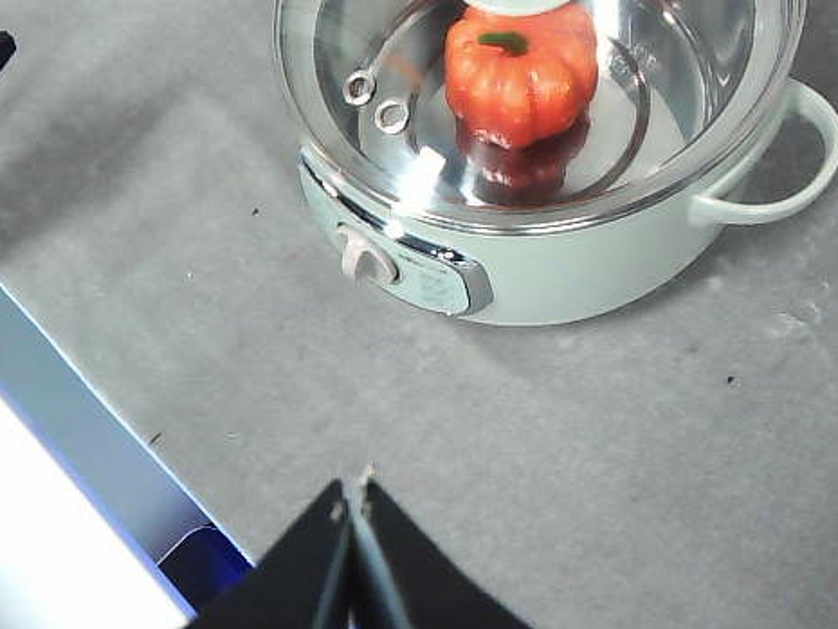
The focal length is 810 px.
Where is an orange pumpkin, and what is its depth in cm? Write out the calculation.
Location: (519, 74)
Edges: (448, 80), (597, 74)
Size in pixels = √((597 − 448)² + (80 − 74)²) = 149 px
Real size ≈ 7.4 cm
Distance from the camera = focal length × real size / size in pixels = 810 × 7.4 / 149 = 40.2 cm
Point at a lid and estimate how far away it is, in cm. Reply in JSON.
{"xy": [664, 22], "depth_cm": 44.5}
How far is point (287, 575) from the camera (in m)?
0.095
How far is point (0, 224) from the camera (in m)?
0.561
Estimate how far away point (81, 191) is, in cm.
55.8
